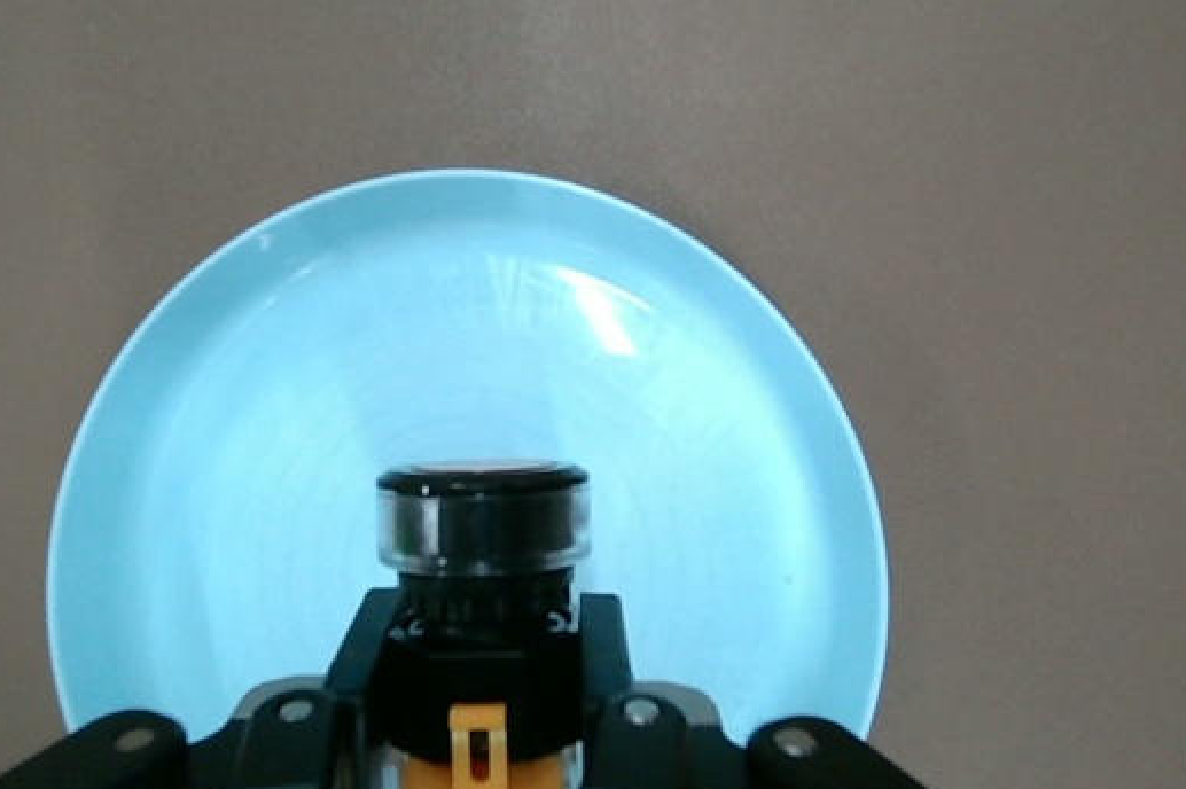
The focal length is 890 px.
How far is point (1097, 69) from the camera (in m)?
0.214
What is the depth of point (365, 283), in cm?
21.3
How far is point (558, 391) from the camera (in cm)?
21.1
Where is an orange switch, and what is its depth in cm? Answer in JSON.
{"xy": [478, 783], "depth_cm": 13.0}
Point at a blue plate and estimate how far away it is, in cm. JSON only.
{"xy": [262, 443], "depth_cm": 21.3}
